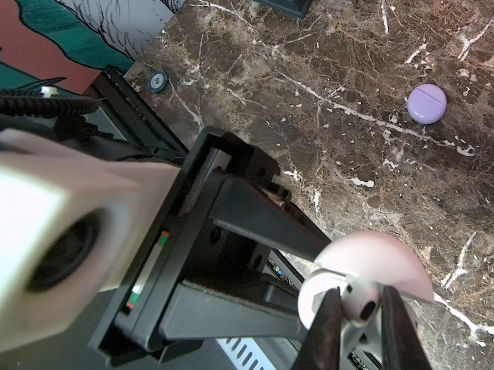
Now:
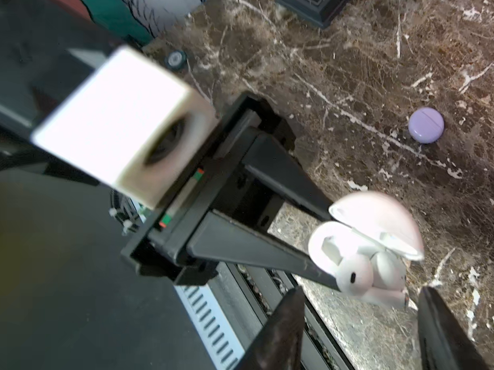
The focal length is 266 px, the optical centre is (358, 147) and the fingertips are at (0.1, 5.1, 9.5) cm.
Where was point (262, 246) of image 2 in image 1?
[245, 313]
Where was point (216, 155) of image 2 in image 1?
[181, 211]
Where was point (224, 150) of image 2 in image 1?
[190, 202]
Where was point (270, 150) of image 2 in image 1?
[242, 194]
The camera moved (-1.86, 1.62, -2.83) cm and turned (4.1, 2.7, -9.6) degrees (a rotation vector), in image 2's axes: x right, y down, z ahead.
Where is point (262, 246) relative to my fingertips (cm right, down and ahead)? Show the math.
In image 1: (245, 313)
Lens distortion: small
Without the rotation = (245, 313) rotated by (-4.1, -2.7, 9.6) degrees = (194, 321)
Shift in y = 321 - 246 = 75 px
Pixels from centre = 321 - 147 = 174 px
Depth = (focal length × move down - pixels from centre × move ahead) / shift = (266 × 1.62 - 174 × (-2.83)) / 75 = (430.92 - (-492.42)) / 75 = 923.34 / 75 = 12.3 cm
Right of the camera ≈ -4.4 cm
Down from the camera ≈ 4.3 cm
From the fingertips = (right, down, depth) - fingertips = (-4.4, 4.3, 12.3) - (0.1, 5.1, 9.5) = (-4.5, -0.8, 2.8) cm
Would the fingertips close on that exact spot? no
